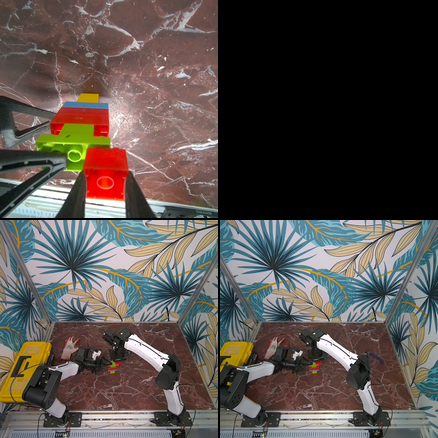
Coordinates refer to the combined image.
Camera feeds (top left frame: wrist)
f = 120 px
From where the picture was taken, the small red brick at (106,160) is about 0.09 meters away.
